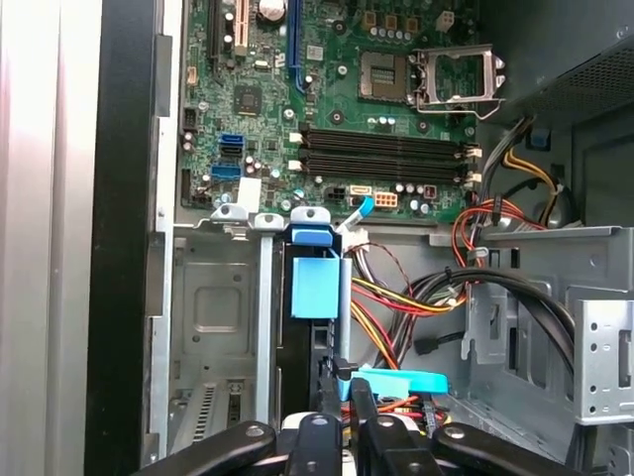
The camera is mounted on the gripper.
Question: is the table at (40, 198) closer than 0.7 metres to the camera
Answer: Yes

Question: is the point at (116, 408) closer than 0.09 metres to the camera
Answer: No

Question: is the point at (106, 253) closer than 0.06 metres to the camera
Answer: No

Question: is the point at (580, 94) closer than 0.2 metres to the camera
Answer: No

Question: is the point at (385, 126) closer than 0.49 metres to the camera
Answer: Yes

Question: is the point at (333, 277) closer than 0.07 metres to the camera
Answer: No

